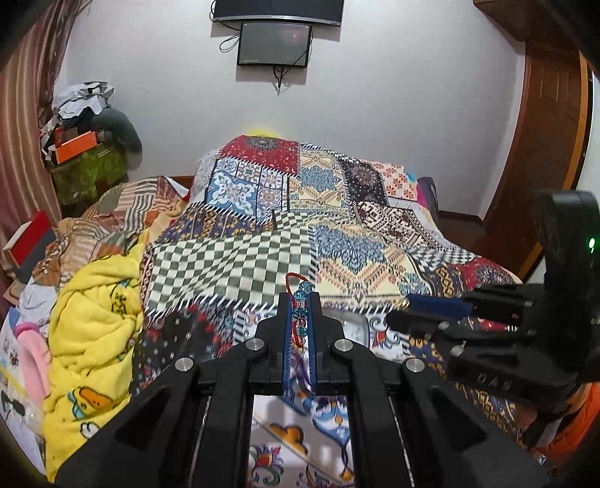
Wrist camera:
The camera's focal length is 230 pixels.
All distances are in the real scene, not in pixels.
Question: Calculate the distance from pixel (296,228) to pixel (203,280).
Answer: 6.5 inches

Question: Depth estimate for pixel (260,286), please.
Answer: 10.8 inches

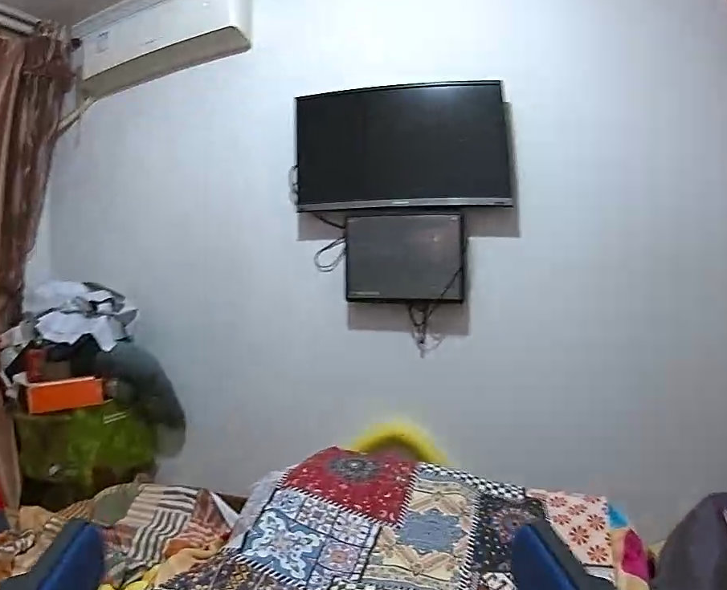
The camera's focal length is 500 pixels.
Question: Calculate the distance from pixel (451,355) to pixel (100,71).
Answer: 76.9 inches

Question: Depth estimate for pixel (628,266), please.
Answer: 58.6 inches

